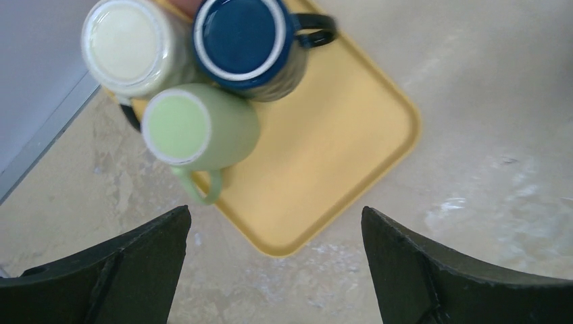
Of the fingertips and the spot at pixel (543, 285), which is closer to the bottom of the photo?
The spot at pixel (543, 285) is nearer the bottom of the photo than the fingertips.
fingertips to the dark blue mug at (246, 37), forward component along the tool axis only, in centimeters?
About 13.7 centimeters, forward only.
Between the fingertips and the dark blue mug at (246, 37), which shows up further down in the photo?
The fingertips are further down in the photo.
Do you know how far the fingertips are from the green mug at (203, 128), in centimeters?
Around 10.2 centimeters to the green mug at (203, 128).
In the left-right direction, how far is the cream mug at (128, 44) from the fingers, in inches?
4.8 inches to the left or so.
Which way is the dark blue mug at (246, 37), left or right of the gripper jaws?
Left!
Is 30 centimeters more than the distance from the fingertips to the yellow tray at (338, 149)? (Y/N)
Y.
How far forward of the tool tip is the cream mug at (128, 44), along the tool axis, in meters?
About 0.146 meters.
